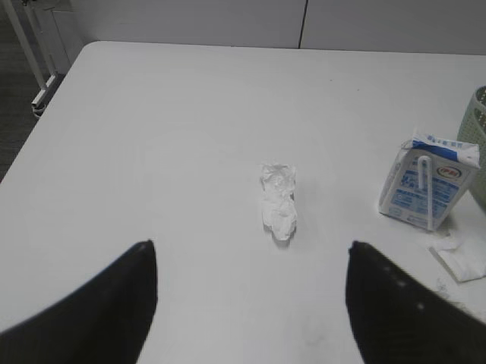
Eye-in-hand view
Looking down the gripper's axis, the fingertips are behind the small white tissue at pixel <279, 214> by 271mm.
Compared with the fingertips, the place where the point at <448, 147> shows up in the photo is higher.
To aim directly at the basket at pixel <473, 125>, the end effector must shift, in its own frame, down.
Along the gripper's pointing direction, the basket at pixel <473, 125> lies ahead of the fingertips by 340mm.
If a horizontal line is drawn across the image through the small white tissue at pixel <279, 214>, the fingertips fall below it.
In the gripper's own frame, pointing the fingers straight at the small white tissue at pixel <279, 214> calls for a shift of 34mm to the right and 118mm down.
